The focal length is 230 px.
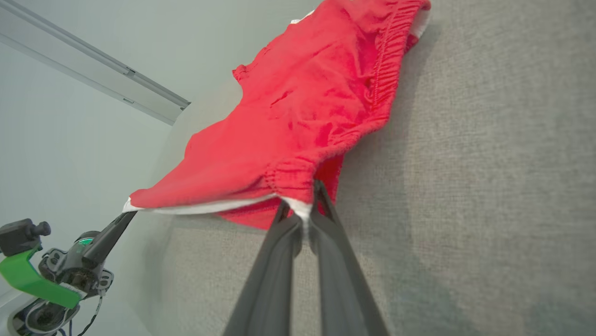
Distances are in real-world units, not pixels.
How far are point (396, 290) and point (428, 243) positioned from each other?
0.029m

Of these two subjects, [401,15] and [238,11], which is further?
[238,11]

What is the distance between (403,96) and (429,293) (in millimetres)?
118

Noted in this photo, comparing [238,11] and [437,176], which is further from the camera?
[238,11]

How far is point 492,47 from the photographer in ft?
0.428

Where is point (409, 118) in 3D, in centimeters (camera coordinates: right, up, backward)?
(7.1, 3.1, -14.7)

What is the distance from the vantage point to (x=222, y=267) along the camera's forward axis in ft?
0.772

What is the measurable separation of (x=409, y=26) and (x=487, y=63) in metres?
0.053

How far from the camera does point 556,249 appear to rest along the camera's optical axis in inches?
3.37

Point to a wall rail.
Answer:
(88,60)

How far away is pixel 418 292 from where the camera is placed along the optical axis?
4.39 inches

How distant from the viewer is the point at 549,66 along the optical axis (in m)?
0.109

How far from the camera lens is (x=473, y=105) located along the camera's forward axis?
0.125m

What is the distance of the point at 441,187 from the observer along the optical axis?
121mm

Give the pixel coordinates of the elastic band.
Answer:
(298, 187)

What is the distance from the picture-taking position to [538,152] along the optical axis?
10.0 cm

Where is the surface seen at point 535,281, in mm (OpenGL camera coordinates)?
(94, -45, -86)

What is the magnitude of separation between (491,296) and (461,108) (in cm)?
9.4

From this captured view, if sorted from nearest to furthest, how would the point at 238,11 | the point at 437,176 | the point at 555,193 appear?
1. the point at 555,193
2. the point at 437,176
3. the point at 238,11
